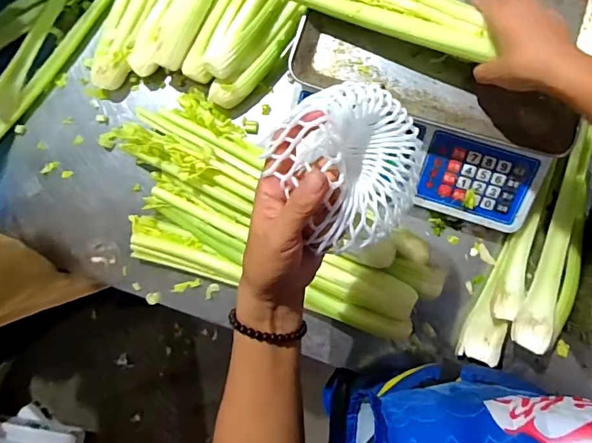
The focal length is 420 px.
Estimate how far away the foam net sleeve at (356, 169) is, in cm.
32.2
